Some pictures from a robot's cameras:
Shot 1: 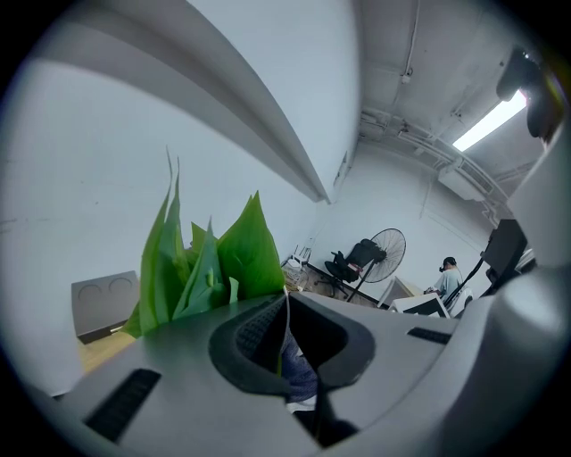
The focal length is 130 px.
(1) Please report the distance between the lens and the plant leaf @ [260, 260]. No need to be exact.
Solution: 100 mm
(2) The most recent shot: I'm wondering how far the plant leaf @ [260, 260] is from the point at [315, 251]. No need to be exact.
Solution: 2680 mm
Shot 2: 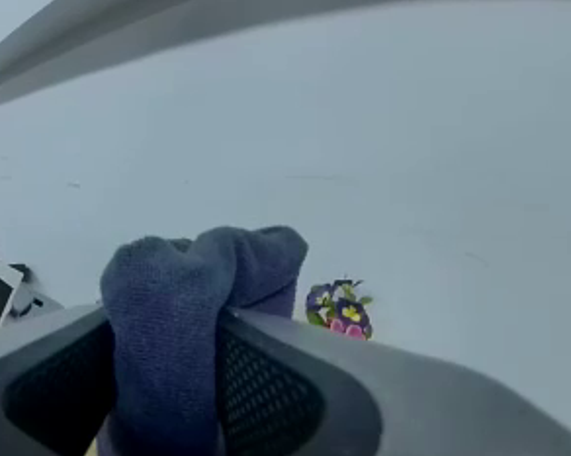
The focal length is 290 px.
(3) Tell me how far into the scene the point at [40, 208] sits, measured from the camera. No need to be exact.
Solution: 861 mm
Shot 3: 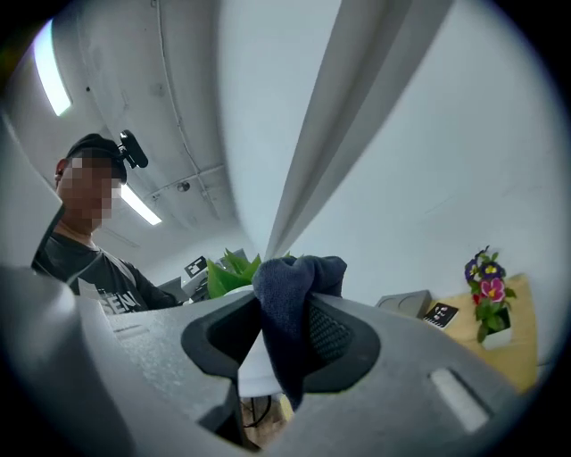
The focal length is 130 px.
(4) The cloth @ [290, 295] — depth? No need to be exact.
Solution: 90 mm
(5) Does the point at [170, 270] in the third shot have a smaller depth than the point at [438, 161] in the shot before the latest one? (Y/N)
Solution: N
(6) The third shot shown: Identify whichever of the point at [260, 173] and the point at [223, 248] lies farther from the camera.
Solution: The point at [223, 248]
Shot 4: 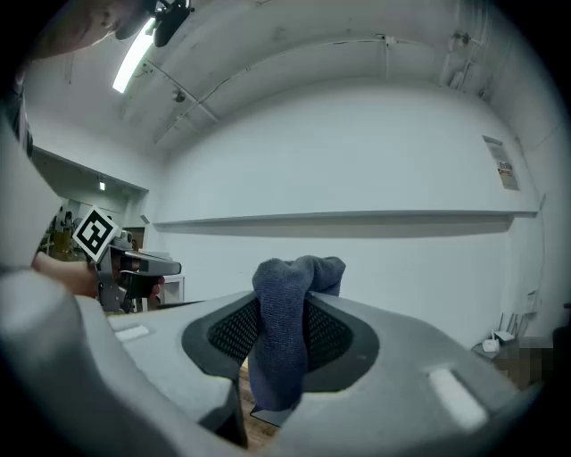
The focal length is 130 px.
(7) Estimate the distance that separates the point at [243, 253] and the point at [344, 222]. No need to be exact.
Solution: 915 mm
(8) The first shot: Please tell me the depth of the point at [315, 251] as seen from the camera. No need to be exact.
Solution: 2666 mm
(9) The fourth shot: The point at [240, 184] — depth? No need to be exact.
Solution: 1188 mm
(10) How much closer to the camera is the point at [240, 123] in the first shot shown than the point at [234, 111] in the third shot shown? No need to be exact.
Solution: 345 mm
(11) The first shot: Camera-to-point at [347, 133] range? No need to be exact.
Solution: 1373 mm
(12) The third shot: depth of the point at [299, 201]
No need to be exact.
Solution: 856 mm
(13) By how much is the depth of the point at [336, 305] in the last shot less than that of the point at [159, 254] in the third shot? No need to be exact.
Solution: 2497 mm
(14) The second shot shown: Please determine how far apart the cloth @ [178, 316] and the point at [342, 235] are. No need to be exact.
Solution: 470 mm
